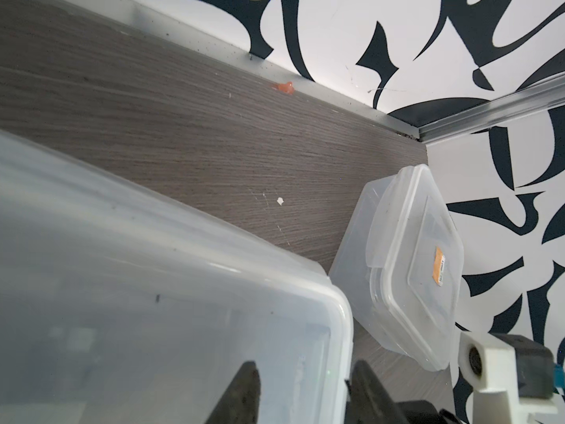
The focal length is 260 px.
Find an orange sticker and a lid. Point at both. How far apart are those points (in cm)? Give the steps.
Orange sticker: at (439, 265), depth: about 31.0 cm
Lid: at (415, 248), depth: about 27.3 cm
Gap across the image: about 4.8 cm
Depth gap = 31.0 - 27.3 = 3.7 cm
Total distance = sqrt(gap across the image^2 + depth gap^2) = sqrt(4.8^2 + 3.7^2) = 6.1 cm
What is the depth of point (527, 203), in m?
0.470
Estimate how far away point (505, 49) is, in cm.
33.9
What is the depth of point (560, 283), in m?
0.444
